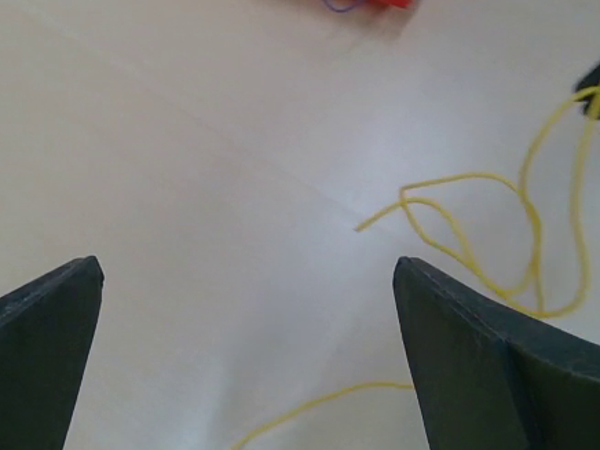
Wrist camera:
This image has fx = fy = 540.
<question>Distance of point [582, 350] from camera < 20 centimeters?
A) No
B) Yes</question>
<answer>B</answer>
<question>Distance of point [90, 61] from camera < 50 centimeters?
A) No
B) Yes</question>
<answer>B</answer>
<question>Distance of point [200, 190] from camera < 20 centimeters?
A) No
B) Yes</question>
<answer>A</answer>
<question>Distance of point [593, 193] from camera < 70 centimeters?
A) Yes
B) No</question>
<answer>A</answer>
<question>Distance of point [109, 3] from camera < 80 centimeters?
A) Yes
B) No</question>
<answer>A</answer>
